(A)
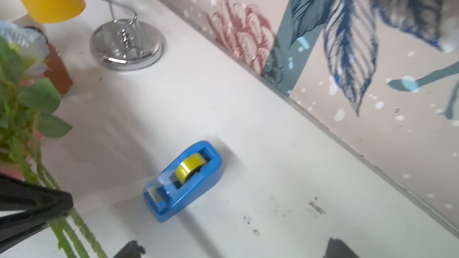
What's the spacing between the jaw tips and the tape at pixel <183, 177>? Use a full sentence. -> From the end effector fingertips to the tape at pixel <183, 177> it is 0.234 metres.
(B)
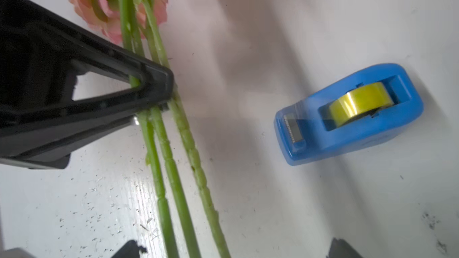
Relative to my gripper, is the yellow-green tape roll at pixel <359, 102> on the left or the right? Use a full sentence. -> With respect to the fingers, the yellow-green tape roll at pixel <359, 102> is located on the right.
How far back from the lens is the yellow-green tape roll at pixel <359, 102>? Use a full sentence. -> The scene depth at the yellow-green tape roll at pixel <359, 102> is 0.179 metres.
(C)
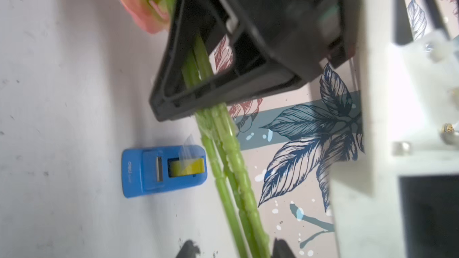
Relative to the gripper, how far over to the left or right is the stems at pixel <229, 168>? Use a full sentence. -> The lateral offset of the stems at pixel <229, 168> from the gripper fingertips is 0.004 metres left.
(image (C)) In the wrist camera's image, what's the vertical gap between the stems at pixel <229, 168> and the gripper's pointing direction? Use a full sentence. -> The vertical component of the stems at pixel <229, 168>'s offset from the gripper axis, in the wrist image, is 0.018 metres up.
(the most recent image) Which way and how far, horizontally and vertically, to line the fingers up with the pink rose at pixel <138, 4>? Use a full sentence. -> The end effector points straight at the pink rose at pixel <138, 4> after shifting 0.061 metres left and 0.087 metres up.
